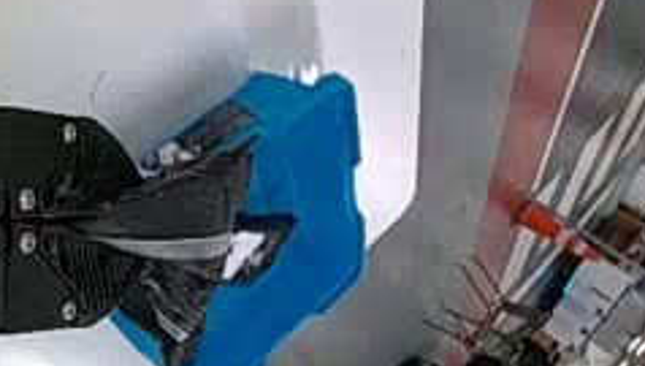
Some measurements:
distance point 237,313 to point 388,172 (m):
0.3
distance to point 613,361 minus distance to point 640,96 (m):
2.7
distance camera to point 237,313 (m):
0.6
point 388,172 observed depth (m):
0.8
